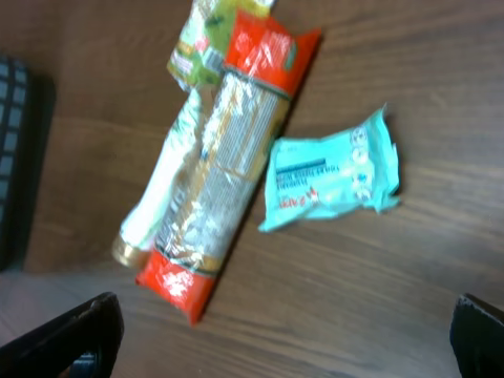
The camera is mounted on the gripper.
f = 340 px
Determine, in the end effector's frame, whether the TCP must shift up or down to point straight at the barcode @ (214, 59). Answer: Up.
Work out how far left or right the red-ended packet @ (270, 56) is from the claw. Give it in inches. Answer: Left by 0.5 in.
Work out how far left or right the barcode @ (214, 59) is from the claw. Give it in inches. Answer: Left by 2.8 in.
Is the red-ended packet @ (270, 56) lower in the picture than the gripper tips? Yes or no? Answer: No.
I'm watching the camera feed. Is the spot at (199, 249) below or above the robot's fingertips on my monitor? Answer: Above.
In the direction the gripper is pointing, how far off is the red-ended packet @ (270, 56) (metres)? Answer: 0.236 m.
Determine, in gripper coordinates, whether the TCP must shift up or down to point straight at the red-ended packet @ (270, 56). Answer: Up.
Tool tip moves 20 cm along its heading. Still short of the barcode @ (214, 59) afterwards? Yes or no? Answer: Yes.
